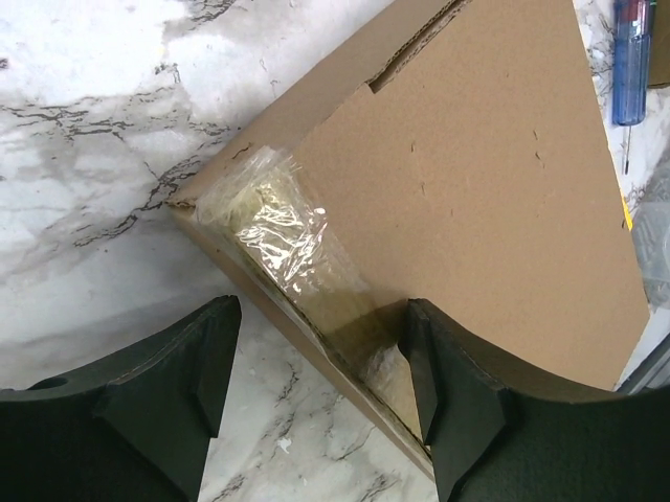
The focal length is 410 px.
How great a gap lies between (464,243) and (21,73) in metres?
0.156

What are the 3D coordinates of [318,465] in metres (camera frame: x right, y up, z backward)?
(-0.010, -0.109, -0.211)

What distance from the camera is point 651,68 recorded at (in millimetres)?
353

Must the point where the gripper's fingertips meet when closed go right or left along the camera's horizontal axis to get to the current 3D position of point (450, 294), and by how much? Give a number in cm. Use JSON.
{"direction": "right", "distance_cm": 5.0}

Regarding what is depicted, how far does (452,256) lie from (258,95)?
100mm

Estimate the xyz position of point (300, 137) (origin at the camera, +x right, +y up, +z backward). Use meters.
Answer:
(-0.011, 0.033, -0.115)

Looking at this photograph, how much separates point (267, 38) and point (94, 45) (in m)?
0.063

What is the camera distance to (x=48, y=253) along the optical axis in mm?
132

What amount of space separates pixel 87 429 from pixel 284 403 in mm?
141

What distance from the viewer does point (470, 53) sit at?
0.472 feet

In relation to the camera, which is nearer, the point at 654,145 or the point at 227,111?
the point at 227,111

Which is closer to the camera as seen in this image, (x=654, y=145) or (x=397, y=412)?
(x=397, y=412)

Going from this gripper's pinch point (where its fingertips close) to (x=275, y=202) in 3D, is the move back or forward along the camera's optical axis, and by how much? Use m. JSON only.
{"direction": "back", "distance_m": 0.037}

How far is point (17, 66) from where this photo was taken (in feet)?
0.399

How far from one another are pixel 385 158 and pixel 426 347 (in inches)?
2.34

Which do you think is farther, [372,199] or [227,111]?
[227,111]

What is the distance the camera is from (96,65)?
5.23 inches

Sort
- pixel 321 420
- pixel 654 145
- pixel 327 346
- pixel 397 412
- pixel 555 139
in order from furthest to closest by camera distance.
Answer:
1. pixel 654 145
2. pixel 321 420
3. pixel 555 139
4. pixel 397 412
5. pixel 327 346

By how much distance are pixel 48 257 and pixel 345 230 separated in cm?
9.8

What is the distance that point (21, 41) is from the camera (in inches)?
4.78

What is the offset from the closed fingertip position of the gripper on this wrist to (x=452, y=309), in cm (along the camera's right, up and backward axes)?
(5.1, -0.2, -1.1)

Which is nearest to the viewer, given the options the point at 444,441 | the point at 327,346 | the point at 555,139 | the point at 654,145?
the point at 444,441

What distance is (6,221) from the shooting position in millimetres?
125

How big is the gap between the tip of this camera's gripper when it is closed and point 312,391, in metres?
0.072

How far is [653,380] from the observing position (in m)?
0.507

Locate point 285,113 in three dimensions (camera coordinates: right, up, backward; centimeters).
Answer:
(-1.9, 5.0, -14.4)

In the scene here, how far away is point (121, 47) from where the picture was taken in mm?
136
